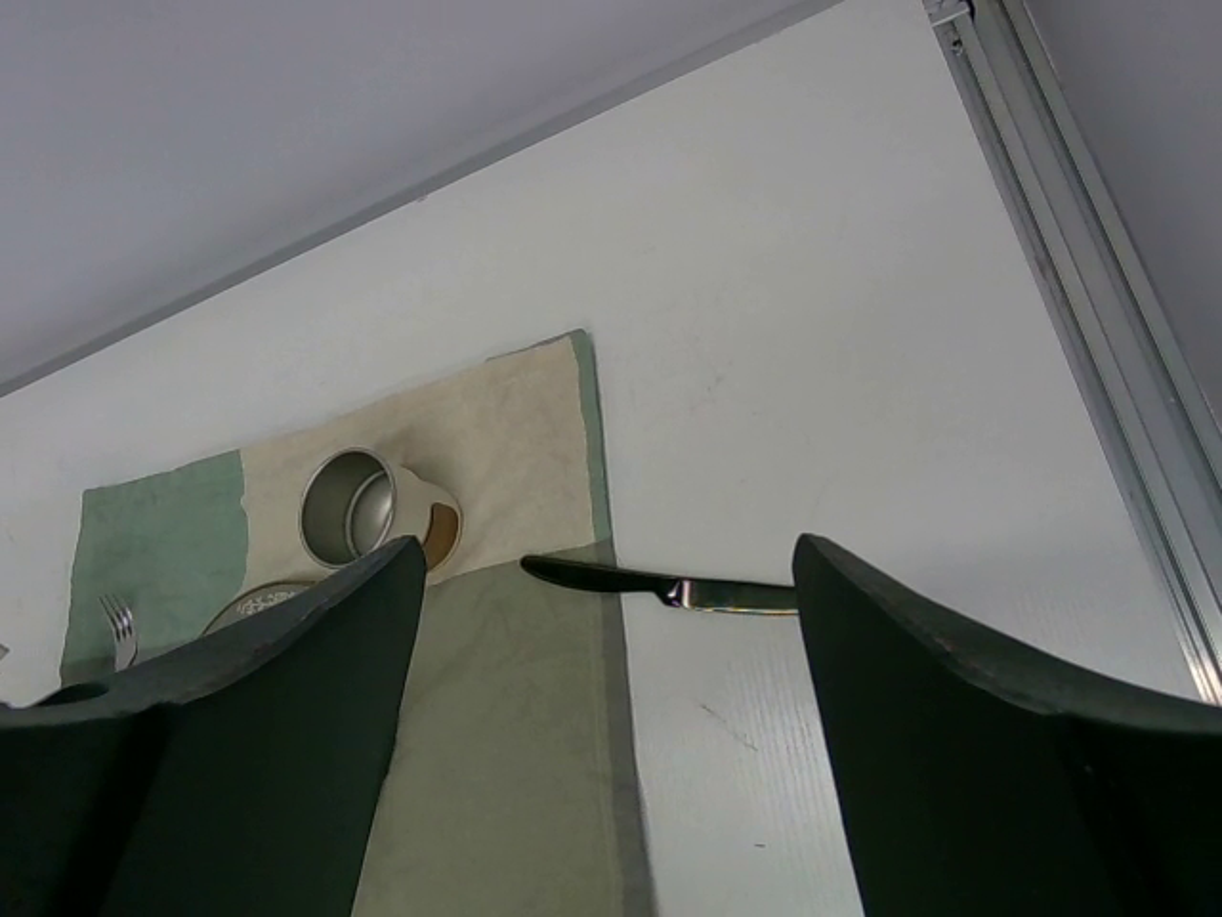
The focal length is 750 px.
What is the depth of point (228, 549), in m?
0.612
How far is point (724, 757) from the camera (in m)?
0.418
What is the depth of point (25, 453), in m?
0.773
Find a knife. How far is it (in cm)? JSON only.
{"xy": [694, 593], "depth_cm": 44.7}
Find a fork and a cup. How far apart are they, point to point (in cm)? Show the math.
Fork: pixel (117, 610), depth ≈ 64.5 cm
Cup: pixel (363, 501), depth ≈ 52.2 cm
Gap across the image ≈ 27.8 cm
Depth gap = 64.5 − 52.2 = 12.3 cm
Straight-line distance = √(gap across the image² + depth gap²) = √(27.8² + 12.3²) = 30.4 cm
